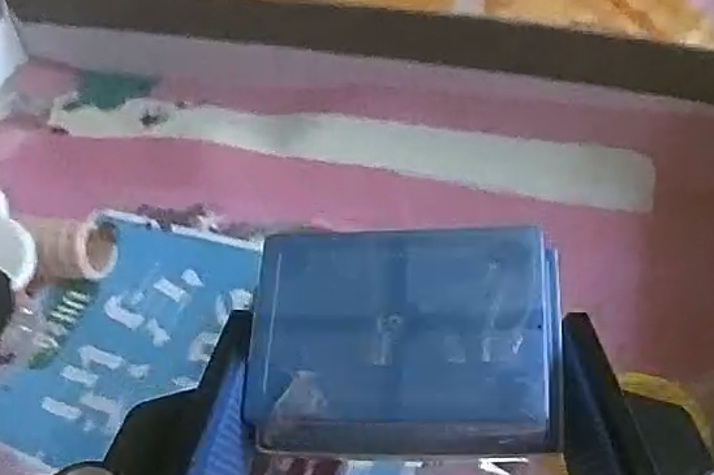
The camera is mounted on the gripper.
> Given a maximum jaw aperture of 3.2 inches, is the small blue plastic box @ <390, 341> too wide to be grasped between the jaws? Write 1 for yes and 0 for no.
0
> In terms of the image's left and right, which way does the small blue plastic box @ <390, 341> go to reach the blue printed card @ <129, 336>?
left
